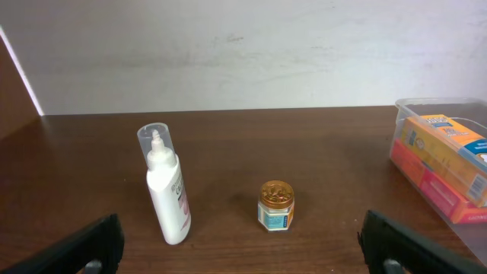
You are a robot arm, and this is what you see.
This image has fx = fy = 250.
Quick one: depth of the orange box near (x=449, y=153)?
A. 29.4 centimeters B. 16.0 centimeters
A.
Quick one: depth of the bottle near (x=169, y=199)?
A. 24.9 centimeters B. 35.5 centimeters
A.
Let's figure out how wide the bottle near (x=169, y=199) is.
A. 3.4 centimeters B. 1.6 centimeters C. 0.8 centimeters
A.
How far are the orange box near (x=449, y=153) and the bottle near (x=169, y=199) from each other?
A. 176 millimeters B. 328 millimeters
B.
